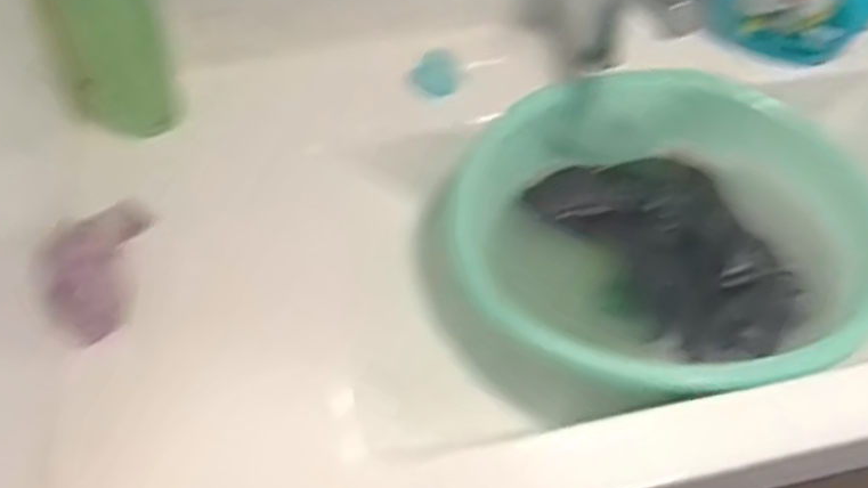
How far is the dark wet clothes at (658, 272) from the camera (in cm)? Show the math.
Endpoints: (593, 166), (770, 355)
Physical span ≈ 24.7 cm
Span in pixels = √((770 - 593)² + (355 - 166)²) = 259 px
Focal length ≈ 870 px
Depth = focal length × physical span / span in pixels = 870 × 24.7 / 259 = 83.0 cm
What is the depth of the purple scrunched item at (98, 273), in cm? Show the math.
Endpoints: (125, 201), (83, 344)
Physical span ≈ 11.5 cm
Span in pixels = √((125 - 83)² + (344 - 201)²) = 149 px
Depth = focal length × physical span / span in pixels = 870 × 11.5 / 149 = 67.1 cm
